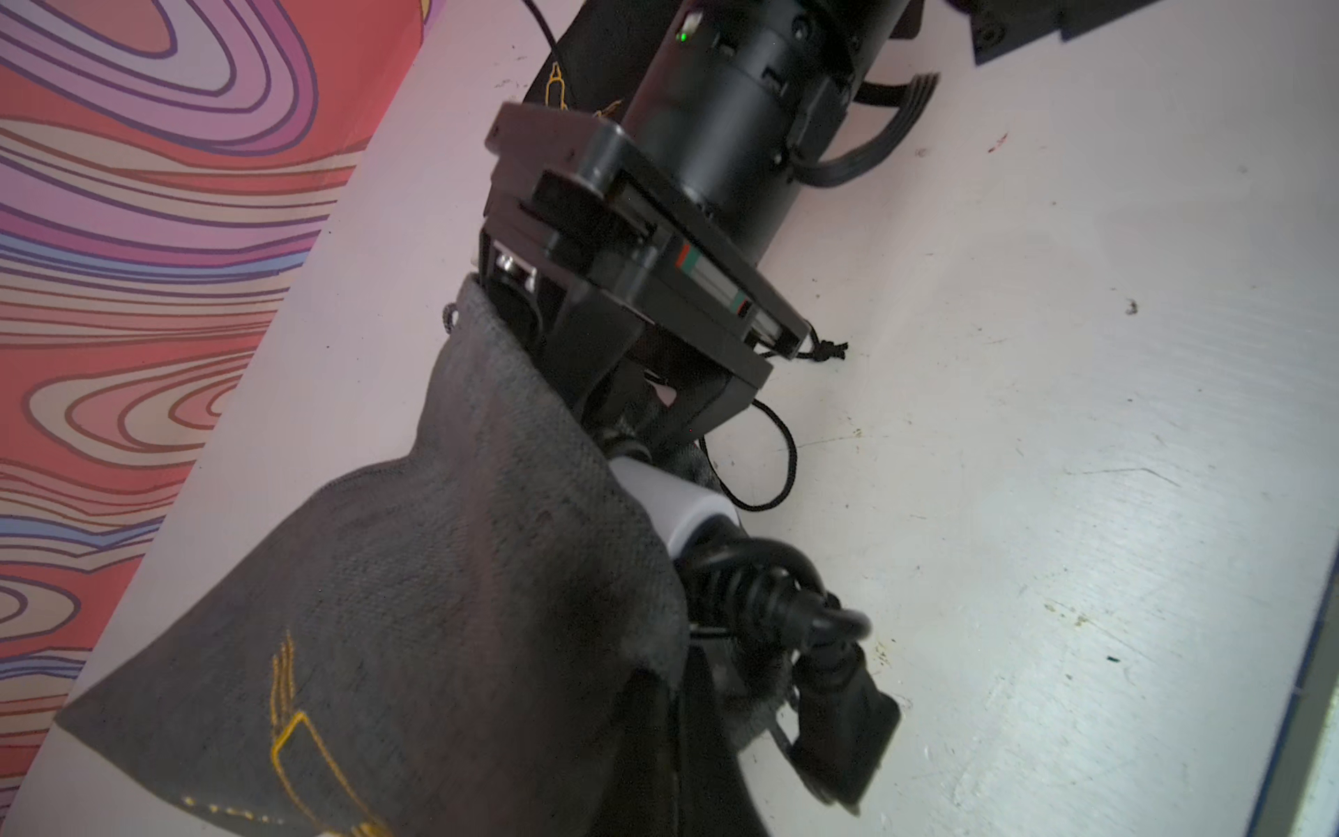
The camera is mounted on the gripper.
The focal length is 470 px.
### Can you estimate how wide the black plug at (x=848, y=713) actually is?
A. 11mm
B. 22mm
B

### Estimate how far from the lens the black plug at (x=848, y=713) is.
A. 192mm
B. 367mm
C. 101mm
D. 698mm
C

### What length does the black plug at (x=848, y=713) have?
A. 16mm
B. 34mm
B

